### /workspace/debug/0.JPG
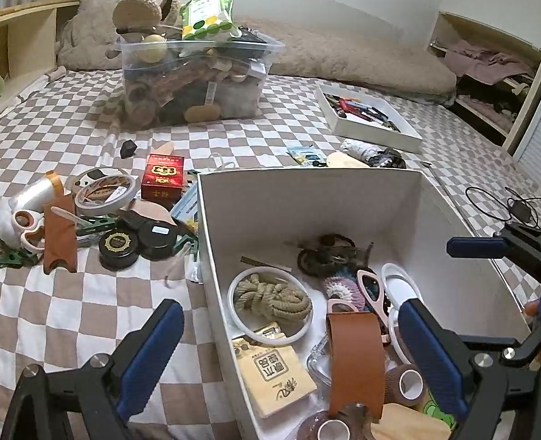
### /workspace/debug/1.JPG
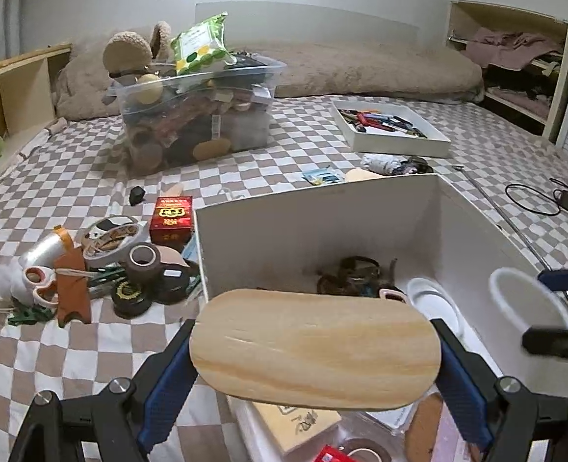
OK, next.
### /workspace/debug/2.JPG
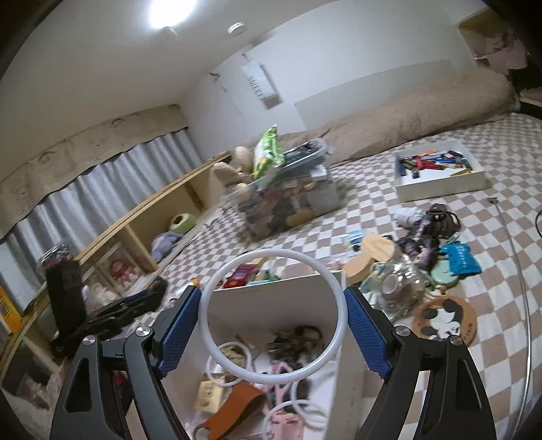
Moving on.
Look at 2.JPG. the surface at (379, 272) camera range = 294 millimetres.
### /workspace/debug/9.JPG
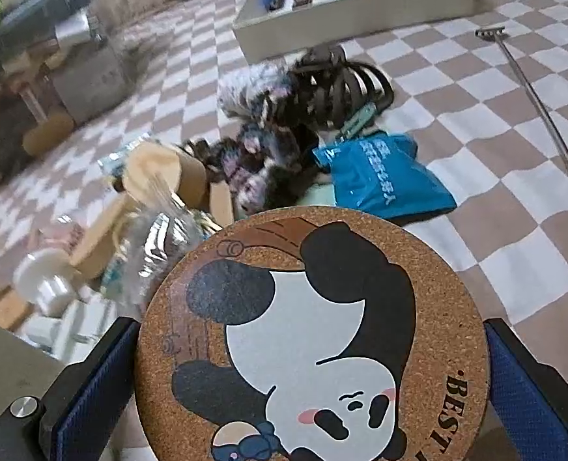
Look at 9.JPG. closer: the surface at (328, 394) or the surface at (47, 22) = The surface at (328, 394).
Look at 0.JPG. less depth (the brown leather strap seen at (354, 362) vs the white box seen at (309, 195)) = The brown leather strap.
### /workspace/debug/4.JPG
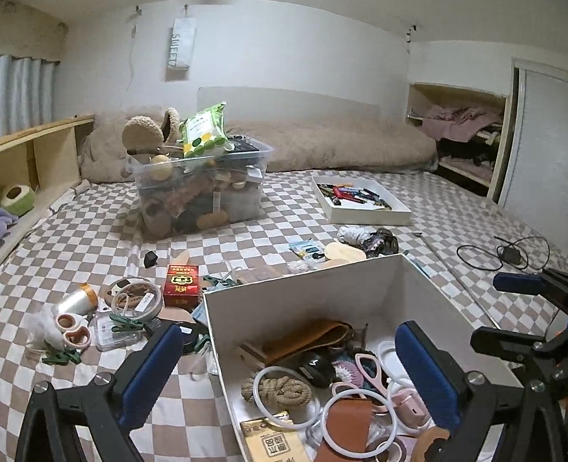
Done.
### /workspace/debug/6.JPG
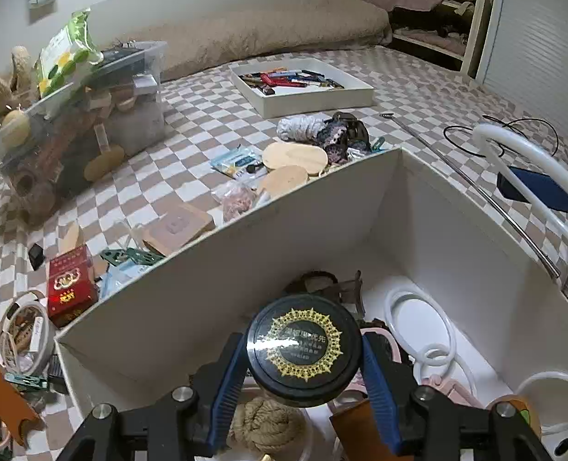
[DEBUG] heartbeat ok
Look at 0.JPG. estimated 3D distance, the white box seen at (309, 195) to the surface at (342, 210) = 56 millimetres.
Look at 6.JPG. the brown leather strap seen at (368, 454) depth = 128 millimetres.
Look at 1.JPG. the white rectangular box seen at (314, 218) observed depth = 290 millimetres.
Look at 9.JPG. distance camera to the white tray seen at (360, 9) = 367 millimetres.
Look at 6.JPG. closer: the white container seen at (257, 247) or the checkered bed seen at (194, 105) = The white container.
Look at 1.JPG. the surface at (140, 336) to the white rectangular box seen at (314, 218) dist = 214 millimetres.
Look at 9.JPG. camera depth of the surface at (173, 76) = 492 millimetres.
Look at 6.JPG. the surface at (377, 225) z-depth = 264 millimetres.
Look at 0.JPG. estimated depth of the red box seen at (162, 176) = 355 millimetres.
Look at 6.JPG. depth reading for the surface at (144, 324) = 142 millimetres.
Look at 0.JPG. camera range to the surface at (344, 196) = 297 millimetres.
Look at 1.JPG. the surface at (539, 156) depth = 783 millimetres.
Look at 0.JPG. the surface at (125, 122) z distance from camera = 536 millimetres.
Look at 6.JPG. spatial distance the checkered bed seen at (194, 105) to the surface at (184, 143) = 200 millimetres.
